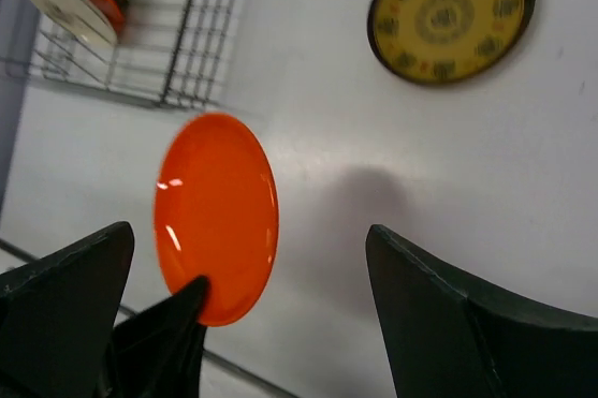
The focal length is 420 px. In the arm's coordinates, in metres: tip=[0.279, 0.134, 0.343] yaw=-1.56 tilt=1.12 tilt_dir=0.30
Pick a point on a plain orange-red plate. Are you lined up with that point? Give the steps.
Plain orange-red plate: pixel (217, 208)
Going straight down, the gripper lands at: (424, 244)
Offset right in the picture ≈ -0.112 m
Offset up in the picture ≈ 0.025 m
Picture right, in the arm's axes = (cos(yaw), sin(yaw)) = (cos(-1.56), sin(-1.56)) = (0.011, -1.000)
Picture up, in the arm's axes = (-sin(yaw), cos(yaw)) = (1.000, 0.011)
Move = offset right × picture right + offset up × picture up = -0.112 × (0.011, -1.000) + 0.025 × (1.000, 0.011) = (0.024, 0.112) m
Target = tip + move = (0.279, 0.134) + (0.024, 0.112) = (0.303, 0.246) m
Distance to move = √(0.024² + 0.112²) = 0.115 m
Lined up (within 0.02 m)? 0.115 ≥ 0.02, so no
